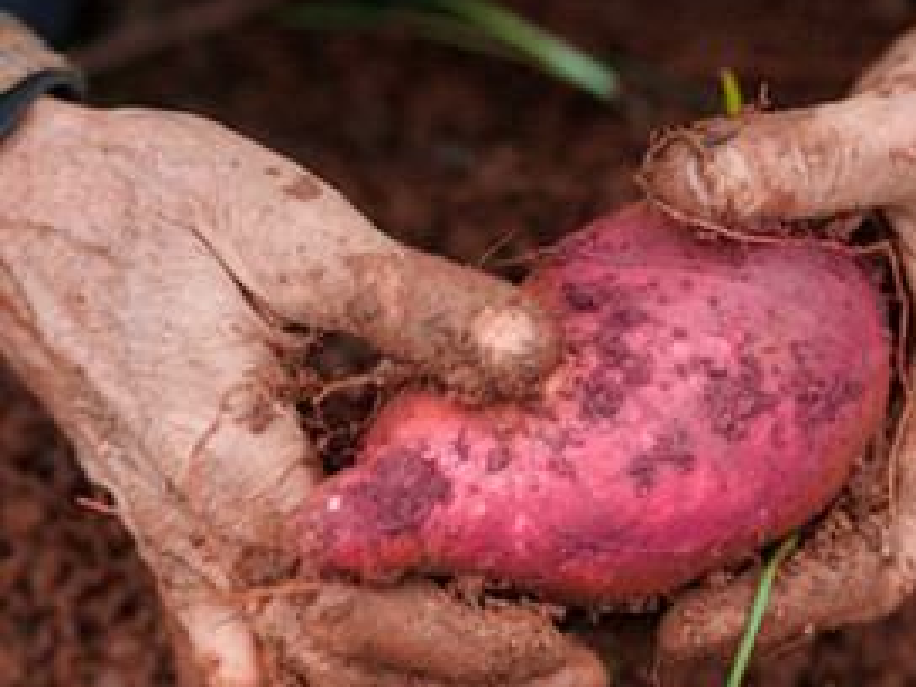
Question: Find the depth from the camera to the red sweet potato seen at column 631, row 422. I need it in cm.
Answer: approximately 52.3 cm

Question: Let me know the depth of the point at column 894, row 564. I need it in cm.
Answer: approximately 56.0 cm

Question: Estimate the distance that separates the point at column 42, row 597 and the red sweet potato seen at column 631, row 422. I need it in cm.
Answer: approximately 18.6 cm

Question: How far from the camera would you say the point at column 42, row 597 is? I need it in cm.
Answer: approximately 61.1 cm

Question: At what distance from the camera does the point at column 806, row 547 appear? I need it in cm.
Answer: approximately 55.7 cm

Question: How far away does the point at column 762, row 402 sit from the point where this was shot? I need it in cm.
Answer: approximately 53.1 cm

